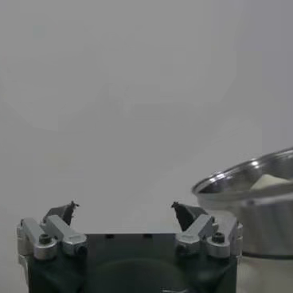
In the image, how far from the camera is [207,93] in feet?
2.015

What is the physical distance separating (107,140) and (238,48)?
0.358 meters

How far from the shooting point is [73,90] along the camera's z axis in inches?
23.25

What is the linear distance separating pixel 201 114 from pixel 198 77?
0.083m

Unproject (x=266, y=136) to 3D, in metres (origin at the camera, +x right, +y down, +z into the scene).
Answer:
(0.269, -0.022, 0.633)

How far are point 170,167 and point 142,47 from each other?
0.281m

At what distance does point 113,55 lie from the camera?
0.596m

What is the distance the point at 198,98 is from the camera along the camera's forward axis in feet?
2.010

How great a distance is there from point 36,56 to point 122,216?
0.422 metres

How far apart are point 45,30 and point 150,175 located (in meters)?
0.416

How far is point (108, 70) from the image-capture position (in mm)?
596

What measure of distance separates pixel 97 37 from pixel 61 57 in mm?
95

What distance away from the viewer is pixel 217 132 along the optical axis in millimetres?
618

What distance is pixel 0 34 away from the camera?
57.6cm

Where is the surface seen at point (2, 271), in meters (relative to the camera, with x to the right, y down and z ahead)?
(-0.346, 0.302, 0.583)

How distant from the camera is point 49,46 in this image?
585 millimetres

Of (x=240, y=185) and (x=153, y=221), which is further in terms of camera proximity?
(x=153, y=221)

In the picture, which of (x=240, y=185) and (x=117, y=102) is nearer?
(x=240, y=185)

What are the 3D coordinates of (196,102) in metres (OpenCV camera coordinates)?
(0.109, -0.100, 0.612)

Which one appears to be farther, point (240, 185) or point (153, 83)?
point (153, 83)

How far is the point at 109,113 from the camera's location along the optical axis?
59.8 cm
